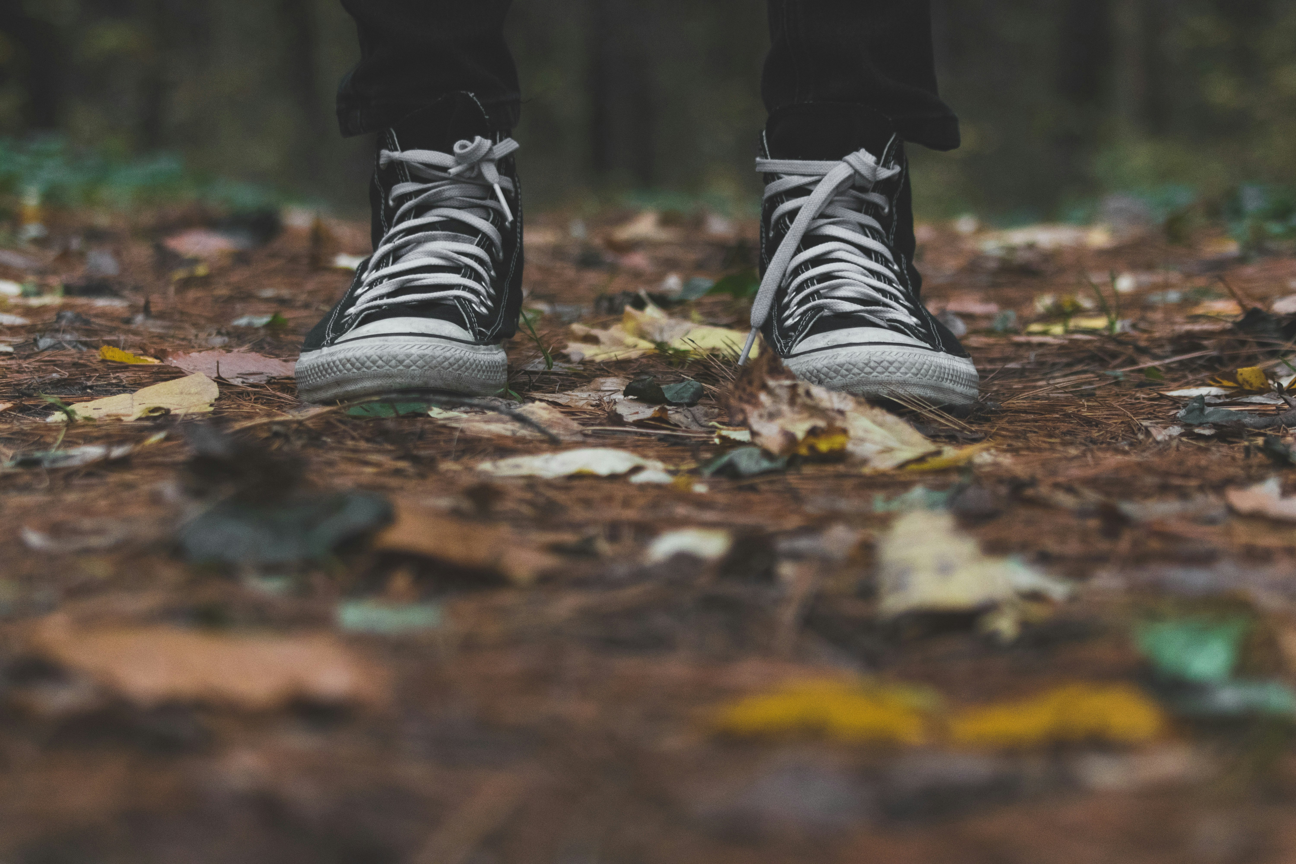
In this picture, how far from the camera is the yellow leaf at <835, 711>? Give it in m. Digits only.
0.456
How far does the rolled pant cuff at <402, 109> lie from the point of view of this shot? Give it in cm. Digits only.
78.7
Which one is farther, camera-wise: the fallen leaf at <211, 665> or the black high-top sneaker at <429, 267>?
black high-top sneaker
